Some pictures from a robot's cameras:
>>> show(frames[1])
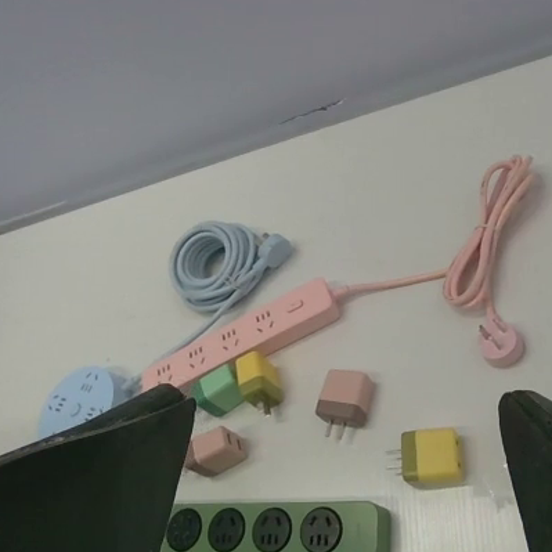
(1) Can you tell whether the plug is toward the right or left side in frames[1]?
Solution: Right.
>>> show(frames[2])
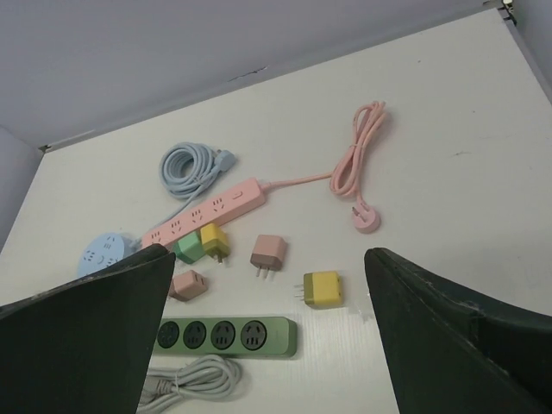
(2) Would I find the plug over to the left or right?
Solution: Right.
